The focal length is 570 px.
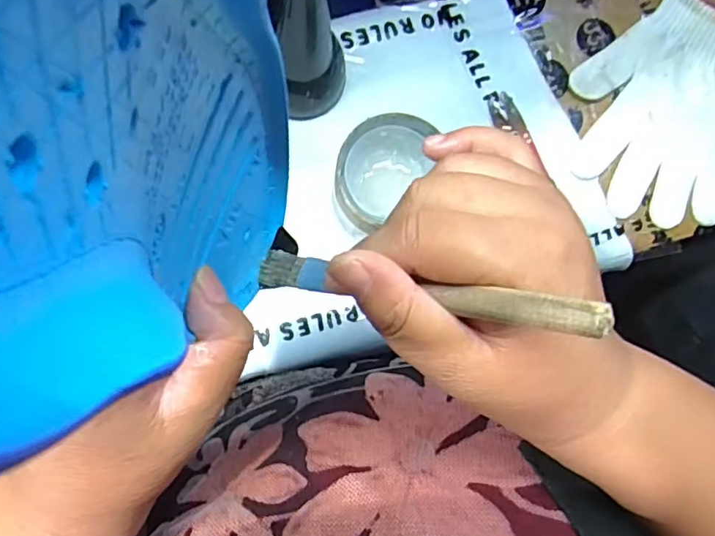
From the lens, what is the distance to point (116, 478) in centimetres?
18.9

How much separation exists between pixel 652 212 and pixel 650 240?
0.022 m

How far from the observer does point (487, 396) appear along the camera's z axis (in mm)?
196

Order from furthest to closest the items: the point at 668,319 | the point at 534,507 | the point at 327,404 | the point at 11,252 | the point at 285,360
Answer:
1. the point at 668,319
2. the point at 285,360
3. the point at 327,404
4. the point at 534,507
5. the point at 11,252

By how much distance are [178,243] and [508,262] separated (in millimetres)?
102

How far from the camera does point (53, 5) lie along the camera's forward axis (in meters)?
0.070

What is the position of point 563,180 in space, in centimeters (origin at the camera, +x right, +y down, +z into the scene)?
(16.6, -6.9, 47.0)

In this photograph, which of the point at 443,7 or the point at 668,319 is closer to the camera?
the point at 443,7

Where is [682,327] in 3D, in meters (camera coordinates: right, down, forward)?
(0.351, 0.065, 0.619)

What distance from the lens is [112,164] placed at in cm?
9.8

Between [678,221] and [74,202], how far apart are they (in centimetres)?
49.0

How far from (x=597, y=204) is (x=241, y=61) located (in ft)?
1.224

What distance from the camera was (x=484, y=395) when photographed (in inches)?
7.73

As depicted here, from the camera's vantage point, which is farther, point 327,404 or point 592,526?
point 327,404

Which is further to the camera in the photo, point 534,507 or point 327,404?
point 327,404

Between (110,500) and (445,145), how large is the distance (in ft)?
0.606

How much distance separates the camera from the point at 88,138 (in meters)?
0.086

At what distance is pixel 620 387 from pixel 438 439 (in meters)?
0.089

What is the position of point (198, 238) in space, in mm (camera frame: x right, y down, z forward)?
(-54, -9, 196)

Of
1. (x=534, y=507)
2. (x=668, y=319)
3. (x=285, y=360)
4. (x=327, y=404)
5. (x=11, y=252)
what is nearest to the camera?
(x=11, y=252)

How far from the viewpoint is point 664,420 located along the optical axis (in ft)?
0.691

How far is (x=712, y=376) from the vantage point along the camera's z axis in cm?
60.2

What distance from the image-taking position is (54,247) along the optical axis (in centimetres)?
7.9
